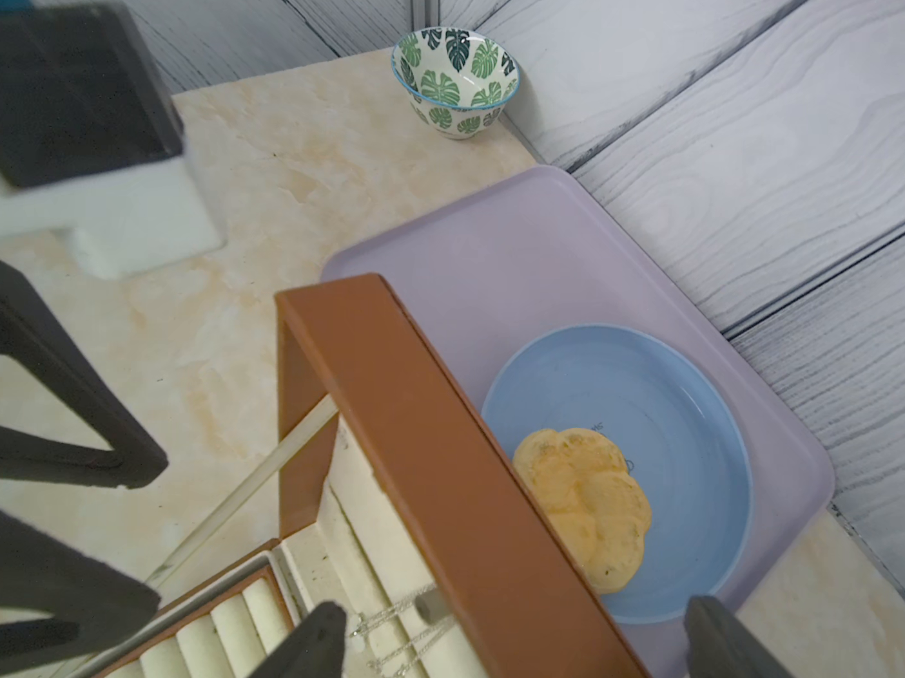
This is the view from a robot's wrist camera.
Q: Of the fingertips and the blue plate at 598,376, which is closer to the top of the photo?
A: The blue plate at 598,376.
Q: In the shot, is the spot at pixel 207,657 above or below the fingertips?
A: Below.
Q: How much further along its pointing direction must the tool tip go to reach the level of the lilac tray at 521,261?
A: About 13.0 in.
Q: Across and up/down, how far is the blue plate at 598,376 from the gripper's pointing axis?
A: Right: 2.6 in and down: 3.0 in.
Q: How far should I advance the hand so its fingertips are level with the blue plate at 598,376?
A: About 9.4 in.
